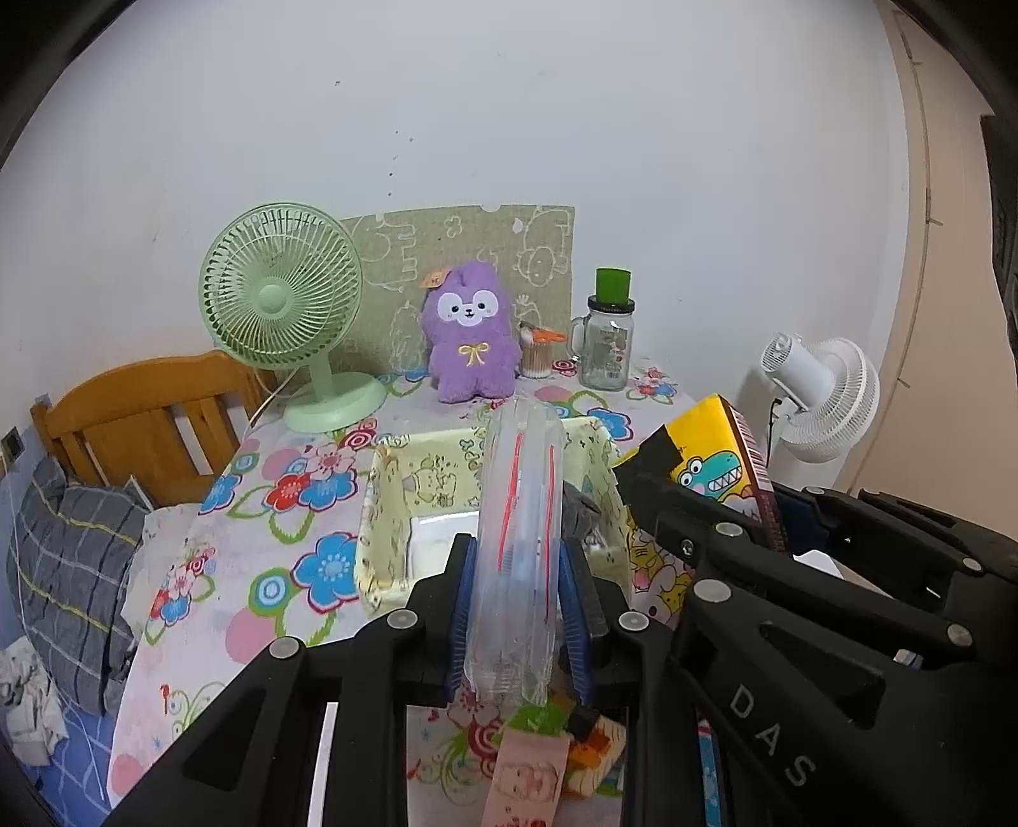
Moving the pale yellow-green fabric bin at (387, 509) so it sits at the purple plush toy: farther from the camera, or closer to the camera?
farther

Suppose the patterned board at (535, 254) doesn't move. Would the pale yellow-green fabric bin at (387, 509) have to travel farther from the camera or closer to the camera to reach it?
farther

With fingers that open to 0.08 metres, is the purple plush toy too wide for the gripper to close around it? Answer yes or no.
yes

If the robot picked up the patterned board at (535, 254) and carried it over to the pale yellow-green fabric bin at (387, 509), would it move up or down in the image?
down

